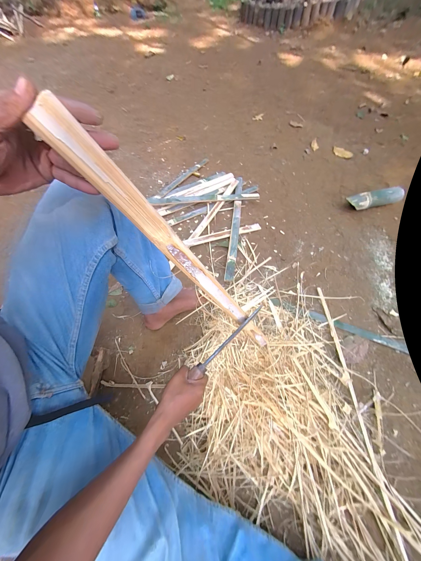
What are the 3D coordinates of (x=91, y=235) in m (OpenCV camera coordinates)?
(-0.198, -0.076, 0.314)

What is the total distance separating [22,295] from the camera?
0.325m

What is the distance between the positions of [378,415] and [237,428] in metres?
0.426

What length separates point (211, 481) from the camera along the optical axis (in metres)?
0.449

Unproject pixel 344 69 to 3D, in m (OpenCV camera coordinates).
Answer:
(1.231, -1.943, 1.735)

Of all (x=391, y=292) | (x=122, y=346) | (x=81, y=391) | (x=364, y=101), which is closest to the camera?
(x=81, y=391)

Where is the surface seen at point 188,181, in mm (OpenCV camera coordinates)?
(-117, -538, 1022)

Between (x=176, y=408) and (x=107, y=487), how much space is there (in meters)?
0.128

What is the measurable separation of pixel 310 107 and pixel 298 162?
0.725 m

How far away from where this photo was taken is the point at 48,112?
0.572ft

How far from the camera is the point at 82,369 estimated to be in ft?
1.323

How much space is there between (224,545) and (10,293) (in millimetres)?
586

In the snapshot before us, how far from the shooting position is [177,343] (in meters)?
0.627

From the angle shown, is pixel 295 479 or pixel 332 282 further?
pixel 332 282

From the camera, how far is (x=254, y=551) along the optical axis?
359mm

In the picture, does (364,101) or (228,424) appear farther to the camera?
(364,101)

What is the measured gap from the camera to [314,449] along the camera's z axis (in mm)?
455

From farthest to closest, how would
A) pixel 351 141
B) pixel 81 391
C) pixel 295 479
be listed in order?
pixel 351 141, pixel 295 479, pixel 81 391

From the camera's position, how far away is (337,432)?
19.06 inches

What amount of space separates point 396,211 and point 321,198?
37.1 cm

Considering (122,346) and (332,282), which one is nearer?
(122,346)

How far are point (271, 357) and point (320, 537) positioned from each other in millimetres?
383

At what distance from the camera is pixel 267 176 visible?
1058 mm
